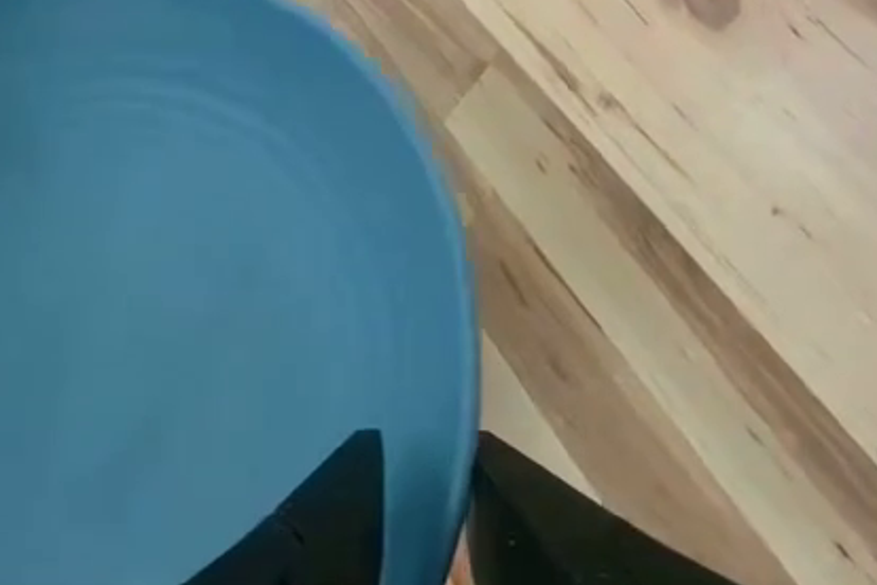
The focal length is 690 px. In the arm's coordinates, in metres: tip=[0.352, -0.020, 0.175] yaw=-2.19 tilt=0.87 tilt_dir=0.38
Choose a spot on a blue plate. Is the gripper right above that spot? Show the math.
Blue plate: at (90, 187)
Going straight down, the gripper lands at: (769, 424)
Offset right in the picture ~ -0.087 m
Offset up in the picture ~ 0.060 m
Picture right, in the arm's axes = (cos(yaw), sin(yaw)) = (cos(-2.19), sin(-2.19)) = (-0.580, -0.814)
Picture up, in the arm's axes = (-sin(yaw), cos(yaw)) = (0.814, -0.580)
Move = offset right * picture right + offset up * picture up = -0.087 * (-0.580, -0.814) + 0.060 * (0.814, -0.580) = (0.099, 0.036) m
New position = tip + move = (0.352, -0.020) + (0.099, 0.036) = (0.451, 0.016) m
Length of the move = sqrt(0.099**2 + 0.036**2) = 0.105 m
Lined up (within 0.02 m)? 0.105 >= 0.02, so no
